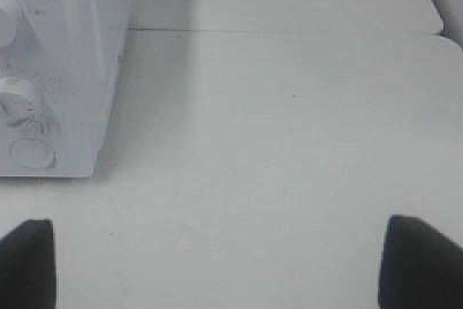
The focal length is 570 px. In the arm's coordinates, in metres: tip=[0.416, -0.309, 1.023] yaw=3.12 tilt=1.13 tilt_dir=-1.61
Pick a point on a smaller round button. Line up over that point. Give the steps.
Smaller round button: pixel (32, 153)
Where the gripper would land: below the image
Gap right in the image ≈ -0.134 m
Gap up in the image ≈ 0.242 m
Image right, in the arm's axes = (cos(yaw), sin(yaw)) = (cos(3.12), sin(3.12)) = (-1.000, 0.022)
Image up, in the arm's axes = (-sin(yaw), cos(yaw)) = (-0.022, -1.000)
Move = gap right × image right + gap up × image up = -0.134 × (-1.000, 0.022) + 0.242 × (-0.022, -1.000) = (0.129, -0.245) m
Goal = tip + move = (0.416, -0.309) + (0.129, -0.245) = (0.545, -0.554) m
Length of the move = √(0.129² + (-0.245)²) = 0.277 m
Lined up before moving (within 0.02 m)? 0.277 ≥ 0.02, so no
